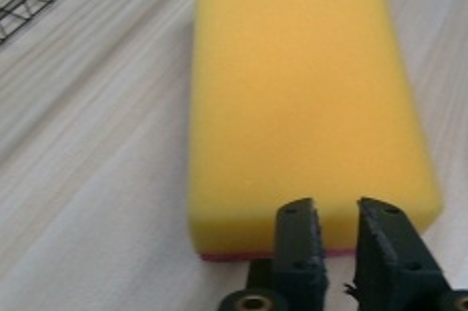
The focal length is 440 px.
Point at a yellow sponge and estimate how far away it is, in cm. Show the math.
Position in the image: (305, 126)
Edges: (192, 111), (414, 111)
Size in the image = 414 - 192 = 222 px
Physical size ≈ 6.9 cm
Depth = focal length * physical size / size in the image = 440 * 6.9 / 222 = 13.7 cm
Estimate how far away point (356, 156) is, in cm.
11.6
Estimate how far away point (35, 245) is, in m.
0.136
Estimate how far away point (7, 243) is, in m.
0.135
